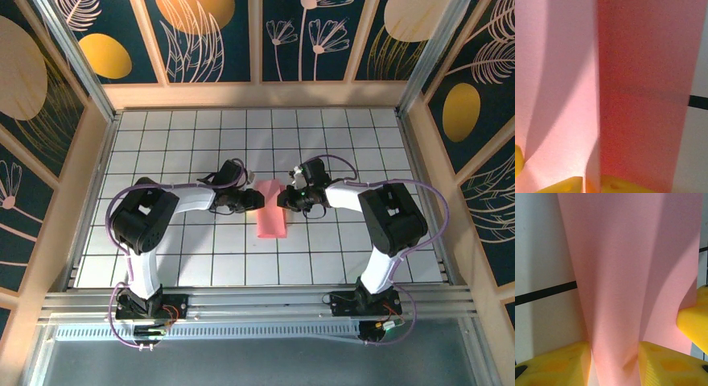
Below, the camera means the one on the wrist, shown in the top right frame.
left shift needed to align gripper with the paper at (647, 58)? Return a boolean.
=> false
